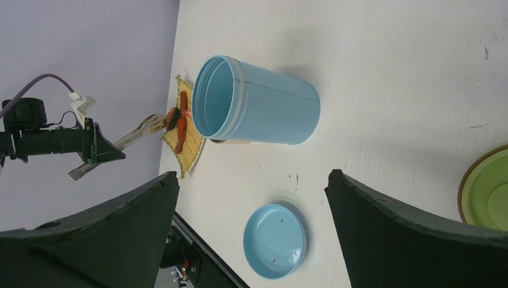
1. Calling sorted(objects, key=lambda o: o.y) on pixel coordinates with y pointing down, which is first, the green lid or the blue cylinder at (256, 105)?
The blue cylinder
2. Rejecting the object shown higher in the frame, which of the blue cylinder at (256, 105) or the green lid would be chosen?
The green lid
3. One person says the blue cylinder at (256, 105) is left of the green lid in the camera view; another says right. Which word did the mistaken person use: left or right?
Right
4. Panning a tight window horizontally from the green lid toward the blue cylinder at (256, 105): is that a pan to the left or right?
Left
